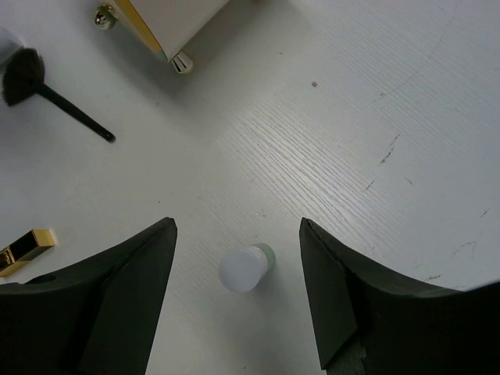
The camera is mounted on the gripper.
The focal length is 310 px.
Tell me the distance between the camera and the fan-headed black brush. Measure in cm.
Relative to the camera, the fan-headed black brush sits at a depth of 39.5 centimetres.
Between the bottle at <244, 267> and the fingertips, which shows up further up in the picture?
The fingertips are further up in the picture.
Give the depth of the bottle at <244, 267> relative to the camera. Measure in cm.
In camera coordinates, the bottle at <244, 267> has a depth of 21.1 centimetres.
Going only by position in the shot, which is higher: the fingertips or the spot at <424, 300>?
The fingertips are higher in the shot.
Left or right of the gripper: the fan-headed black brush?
From the hand's current position, the fan-headed black brush is to the left.
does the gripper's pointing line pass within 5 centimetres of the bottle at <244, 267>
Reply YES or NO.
NO
